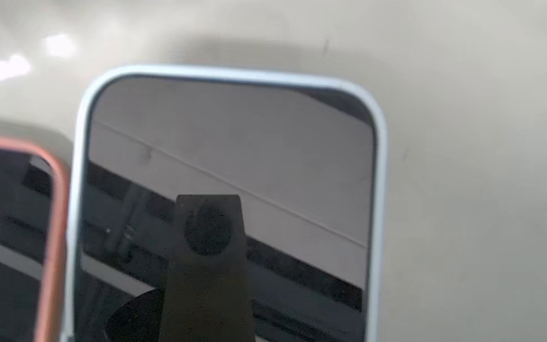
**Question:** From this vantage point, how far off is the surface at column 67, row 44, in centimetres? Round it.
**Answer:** 11

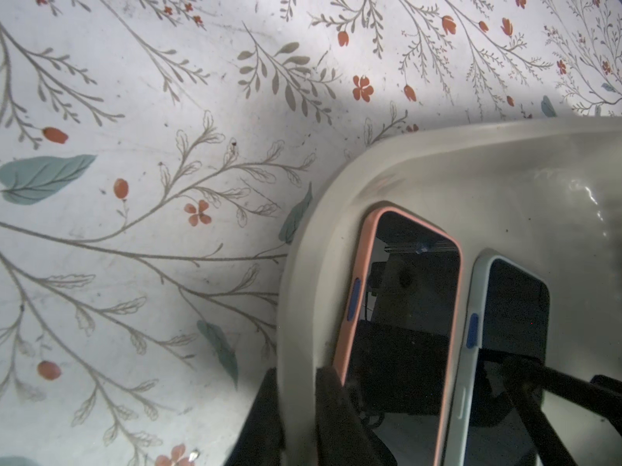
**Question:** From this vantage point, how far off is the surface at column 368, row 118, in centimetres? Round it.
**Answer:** 17

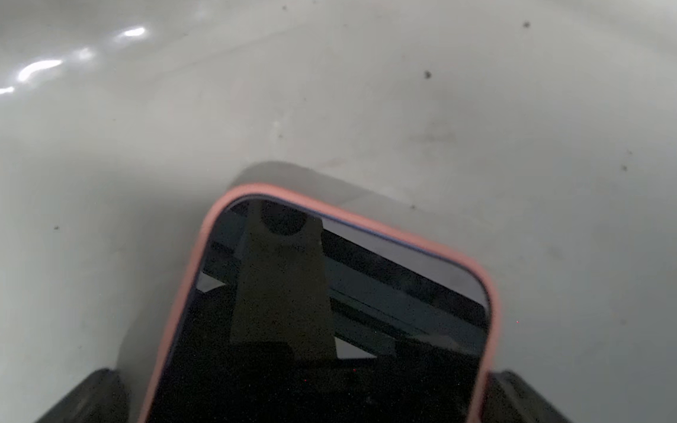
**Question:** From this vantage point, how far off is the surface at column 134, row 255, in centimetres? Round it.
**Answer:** 9

